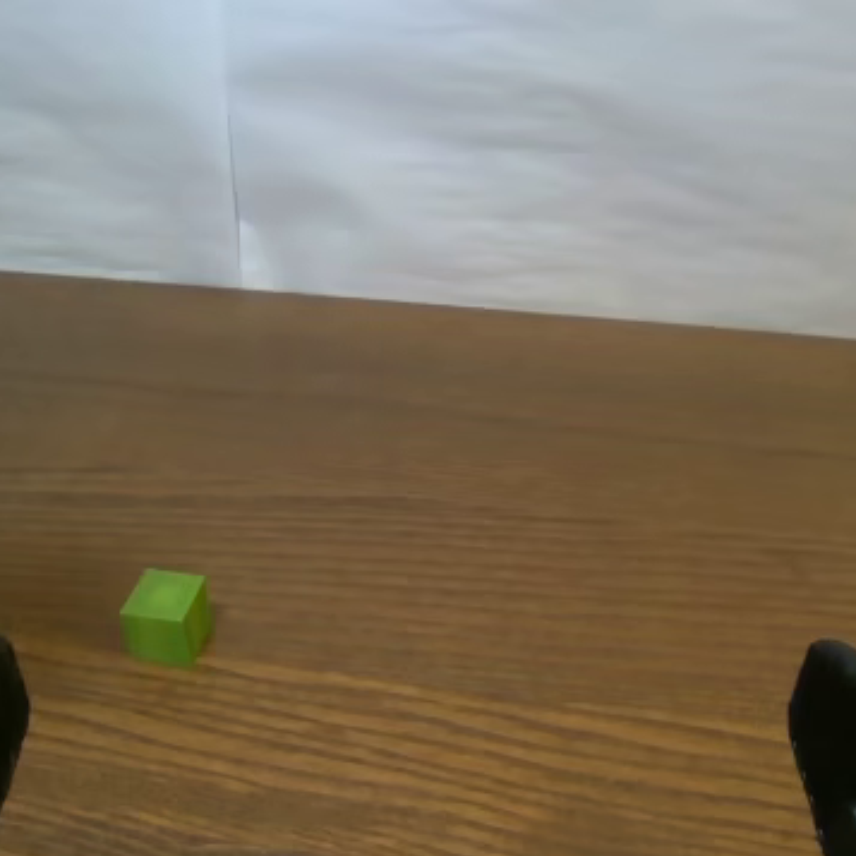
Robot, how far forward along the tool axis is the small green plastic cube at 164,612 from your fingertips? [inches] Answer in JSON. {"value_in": 6.4}
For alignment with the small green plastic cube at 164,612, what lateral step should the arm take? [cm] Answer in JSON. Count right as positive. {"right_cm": -9.6}
